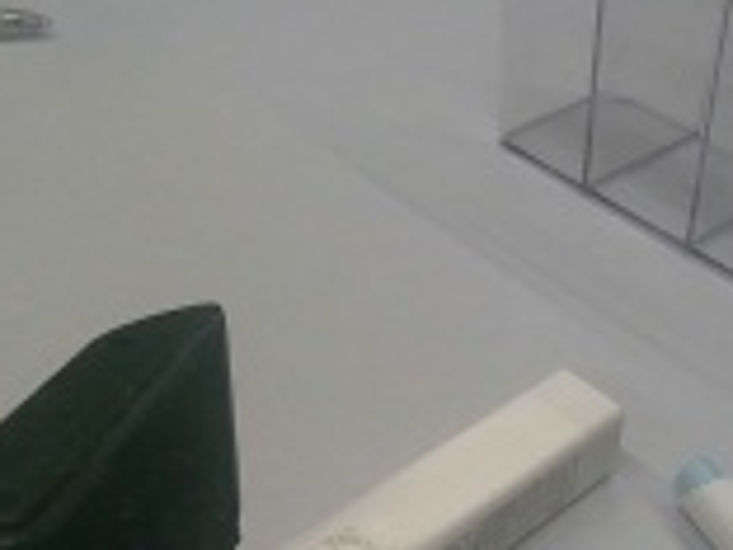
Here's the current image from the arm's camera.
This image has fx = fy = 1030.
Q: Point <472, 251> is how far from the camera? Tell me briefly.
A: Along the camera's viewing axis, point <472, 251> is 29.1 centimeters out.
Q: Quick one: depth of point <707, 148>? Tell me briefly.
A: In camera coordinates, point <707, 148> has a depth of 26.3 centimeters.
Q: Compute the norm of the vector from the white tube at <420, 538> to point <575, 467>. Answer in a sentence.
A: The distance of the white tube at <420, 538> from point <575, 467> is about 4.1 centimeters.
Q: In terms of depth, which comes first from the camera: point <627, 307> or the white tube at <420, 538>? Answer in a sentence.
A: Comparing how far point <627, 307> and the white tube at <420, 538> are from the camera, the nearer is the white tube at <420, 538>.
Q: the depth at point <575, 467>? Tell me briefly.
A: The distance between the lens and point <575, 467> is 20.5 centimeters.
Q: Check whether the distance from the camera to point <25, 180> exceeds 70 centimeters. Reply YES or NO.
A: NO.
